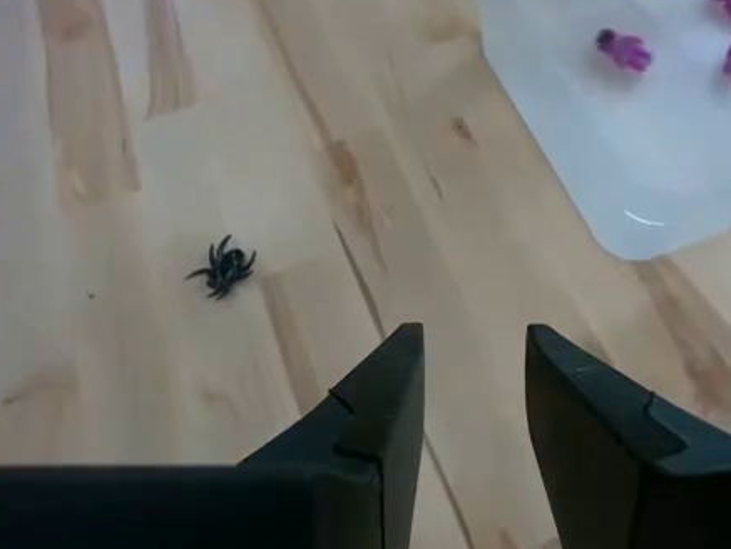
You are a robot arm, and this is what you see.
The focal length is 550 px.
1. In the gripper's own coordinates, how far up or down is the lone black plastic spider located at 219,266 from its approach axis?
0.038 m down
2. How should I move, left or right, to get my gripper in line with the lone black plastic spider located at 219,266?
Left
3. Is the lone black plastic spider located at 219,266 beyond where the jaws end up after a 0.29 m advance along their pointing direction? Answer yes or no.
No
